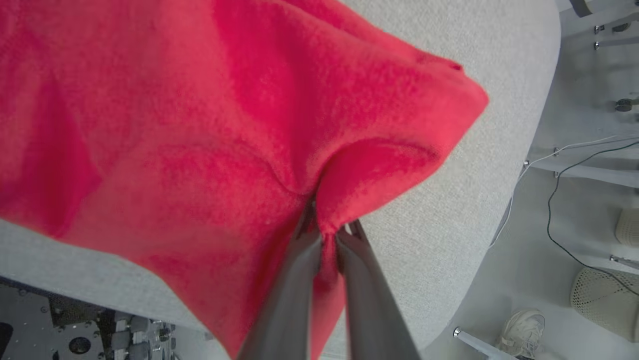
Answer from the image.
Between pixel <121, 286> and pixel <480, 35>, how much farther out is the latter in cm?
5.7

Between pixel <151, 284> and pixel <464, 39>, how much farther out is the latter in cm?
4.4

Between pixel <501, 26> and pixel <454, 287>, how much farther out is the latter in cm?
3.5

Find the real distance, not the image one, between pixel <480, 35> and pixel <501, 26>. In cm, please.
3.3

how far apart pixel <151, 284> and pixel <464, 39>
In cm, please.
28.8

Find out if pixel <543, 36> is farther than 11 cm from the camera
(Y/N)
Y.

Say how far pixel <543, 36> is from pixel <454, 287>. In cm, please.
27.9

